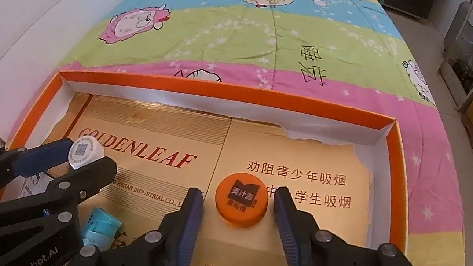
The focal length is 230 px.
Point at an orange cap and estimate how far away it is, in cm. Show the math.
Position in the image: (241, 196)
Edge pixels: (215, 199), (268, 199)
Size in the image = 268 - 215 = 53 px
Physical size: about 2.9 cm
Distance from the camera = focal length * physical size / size in the image = 230 * 2.9 / 53 = 12.6 cm
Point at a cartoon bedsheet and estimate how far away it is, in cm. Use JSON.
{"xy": [294, 32], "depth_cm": 23.3}
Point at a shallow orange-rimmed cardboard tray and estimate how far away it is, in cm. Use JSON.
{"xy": [306, 118], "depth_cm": 14.4}
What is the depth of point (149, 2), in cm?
31.5
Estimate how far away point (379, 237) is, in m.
0.104
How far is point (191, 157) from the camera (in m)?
0.148
